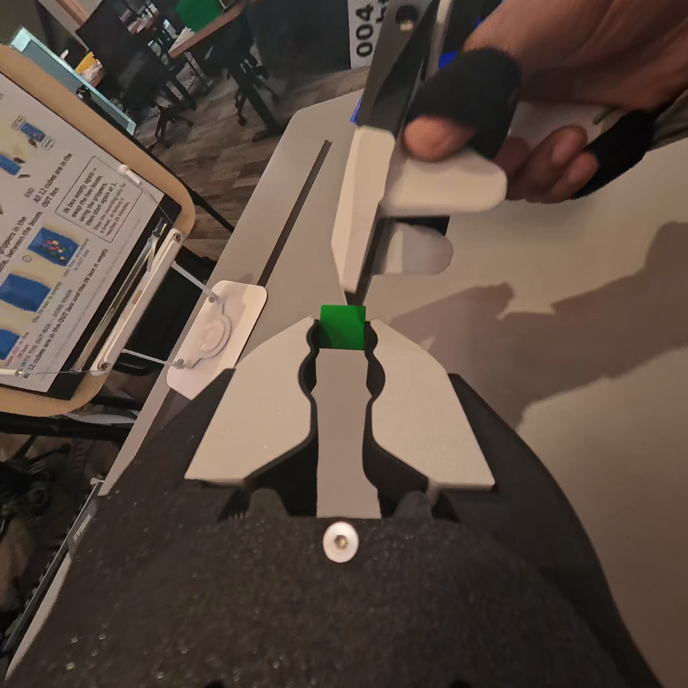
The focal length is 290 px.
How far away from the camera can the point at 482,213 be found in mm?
370

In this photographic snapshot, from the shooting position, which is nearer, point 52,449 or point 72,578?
point 72,578

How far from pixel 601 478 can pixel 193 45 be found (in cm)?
281.2

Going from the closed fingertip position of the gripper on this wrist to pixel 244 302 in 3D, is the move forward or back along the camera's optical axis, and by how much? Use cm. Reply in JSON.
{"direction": "forward", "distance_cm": 37.8}

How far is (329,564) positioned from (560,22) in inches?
6.72

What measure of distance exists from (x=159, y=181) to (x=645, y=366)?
22.43 inches

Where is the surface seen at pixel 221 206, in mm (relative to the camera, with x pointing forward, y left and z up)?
(2341, 993, 1118)

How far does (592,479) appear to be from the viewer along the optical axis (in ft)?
0.767

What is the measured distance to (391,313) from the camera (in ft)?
1.239

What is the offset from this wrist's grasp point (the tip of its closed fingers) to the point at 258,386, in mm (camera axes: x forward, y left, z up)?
(-57, 25, -23)

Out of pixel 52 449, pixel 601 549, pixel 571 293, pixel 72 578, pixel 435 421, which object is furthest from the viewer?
pixel 52 449

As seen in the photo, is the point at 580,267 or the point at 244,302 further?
the point at 244,302

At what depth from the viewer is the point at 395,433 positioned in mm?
73

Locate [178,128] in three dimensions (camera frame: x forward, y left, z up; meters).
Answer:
(3.619, 2.078, 2.707)

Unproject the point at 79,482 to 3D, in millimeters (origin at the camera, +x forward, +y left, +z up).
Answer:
(1836, 1681, -883)

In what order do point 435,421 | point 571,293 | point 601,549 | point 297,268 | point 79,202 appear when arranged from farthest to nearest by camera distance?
point 297,268 → point 79,202 → point 571,293 → point 601,549 → point 435,421

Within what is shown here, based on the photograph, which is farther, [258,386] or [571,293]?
[571,293]

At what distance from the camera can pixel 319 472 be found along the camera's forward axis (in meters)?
0.343

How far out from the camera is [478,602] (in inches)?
1.70

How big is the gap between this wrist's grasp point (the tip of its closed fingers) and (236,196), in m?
2.581

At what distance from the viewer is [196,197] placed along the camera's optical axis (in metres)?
1.217

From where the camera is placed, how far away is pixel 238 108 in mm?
2689

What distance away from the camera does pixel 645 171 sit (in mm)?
300

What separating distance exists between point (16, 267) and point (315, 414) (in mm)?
407

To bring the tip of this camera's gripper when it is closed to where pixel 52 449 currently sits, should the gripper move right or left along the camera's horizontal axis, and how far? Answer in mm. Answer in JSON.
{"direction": "left", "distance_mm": 2148}

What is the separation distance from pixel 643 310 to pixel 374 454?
1.069ft

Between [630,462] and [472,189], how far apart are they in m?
0.263
